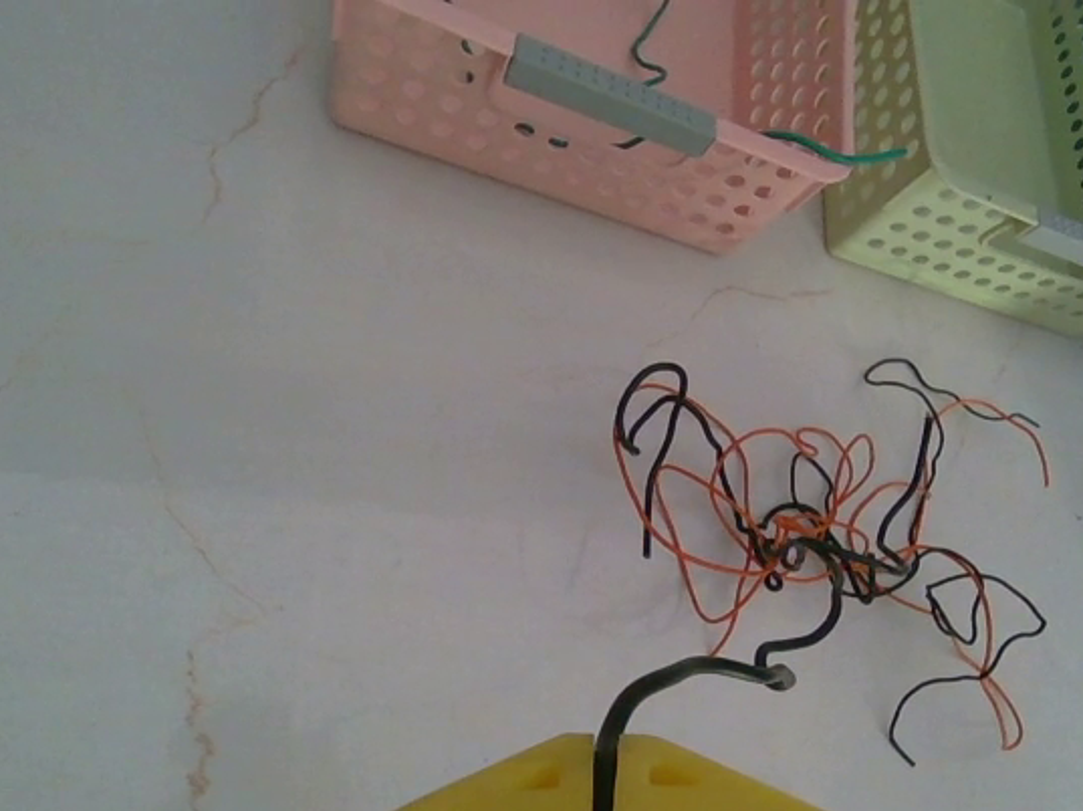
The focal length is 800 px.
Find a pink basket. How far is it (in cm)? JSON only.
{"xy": [472, 111], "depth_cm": 30.2}
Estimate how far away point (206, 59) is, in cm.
31.0
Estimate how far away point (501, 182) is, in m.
0.348
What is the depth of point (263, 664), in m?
0.259
